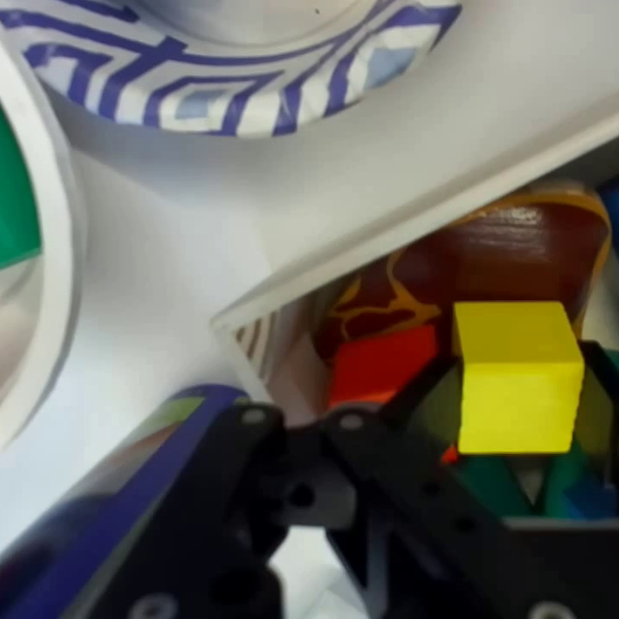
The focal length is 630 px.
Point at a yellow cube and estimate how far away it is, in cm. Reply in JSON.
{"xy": [520, 378], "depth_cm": 15.1}
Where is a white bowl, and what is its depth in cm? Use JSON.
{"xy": [61, 259], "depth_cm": 14.7}
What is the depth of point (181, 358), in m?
0.219
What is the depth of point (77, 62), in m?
0.158
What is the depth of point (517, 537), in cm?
8.3
